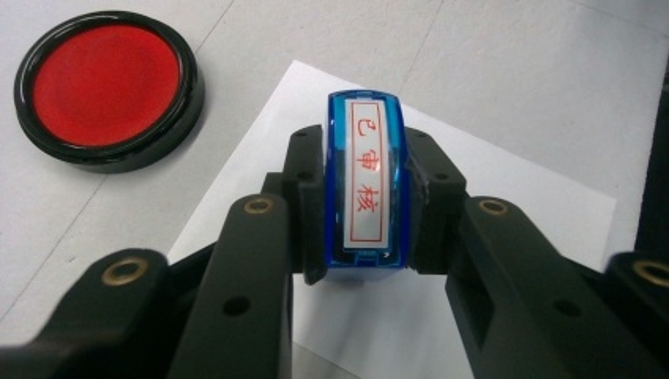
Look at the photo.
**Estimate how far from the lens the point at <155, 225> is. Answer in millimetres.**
about 128mm

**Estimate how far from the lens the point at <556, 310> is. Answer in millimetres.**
about 52mm

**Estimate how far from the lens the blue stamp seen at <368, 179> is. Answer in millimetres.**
about 94mm

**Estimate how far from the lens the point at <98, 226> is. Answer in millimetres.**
about 127mm

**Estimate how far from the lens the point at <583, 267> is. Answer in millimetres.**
about 71mm

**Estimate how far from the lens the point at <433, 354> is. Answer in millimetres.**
about 116mm

